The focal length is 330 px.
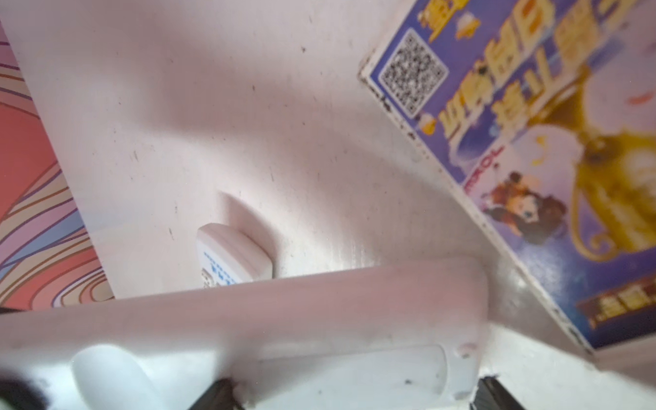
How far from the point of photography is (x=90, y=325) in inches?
3.71

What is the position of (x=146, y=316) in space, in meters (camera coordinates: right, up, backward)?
(-0.049, -0.028, -0.094)

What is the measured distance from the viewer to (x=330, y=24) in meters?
0.109

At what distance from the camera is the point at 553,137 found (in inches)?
2.43

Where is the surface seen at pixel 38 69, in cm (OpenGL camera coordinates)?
(-31.3, 13.9, -38.9)

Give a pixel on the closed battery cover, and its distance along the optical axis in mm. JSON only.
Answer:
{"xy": [350, 369], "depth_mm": 90}

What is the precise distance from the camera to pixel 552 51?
0.058 metres

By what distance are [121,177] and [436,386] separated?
0.324m

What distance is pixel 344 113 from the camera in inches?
4.64

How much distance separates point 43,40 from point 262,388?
1.318ft

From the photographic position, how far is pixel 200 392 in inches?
3.78

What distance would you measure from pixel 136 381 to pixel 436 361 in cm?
8.3

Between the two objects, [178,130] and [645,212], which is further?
[178,130]

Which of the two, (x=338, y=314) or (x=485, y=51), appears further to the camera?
(x=338, y=314)

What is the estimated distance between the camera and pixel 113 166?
1.064 ft

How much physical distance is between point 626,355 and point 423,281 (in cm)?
4.6

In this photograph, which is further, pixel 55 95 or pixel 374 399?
pixel 55 95

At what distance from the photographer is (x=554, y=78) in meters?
0.059
